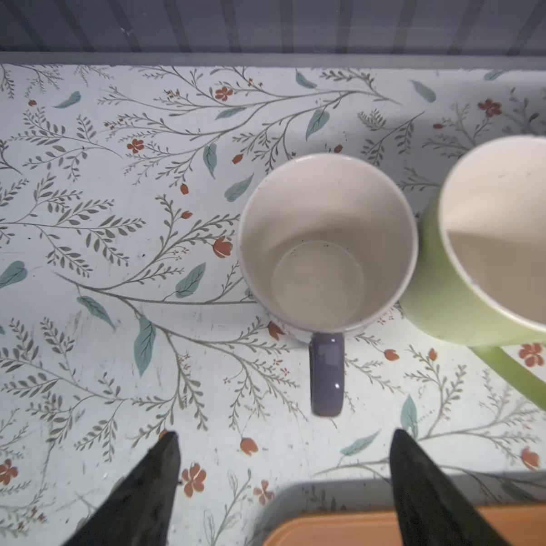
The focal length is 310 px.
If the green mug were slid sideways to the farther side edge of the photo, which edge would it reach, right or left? Left
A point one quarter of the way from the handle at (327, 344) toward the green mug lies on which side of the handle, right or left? Right
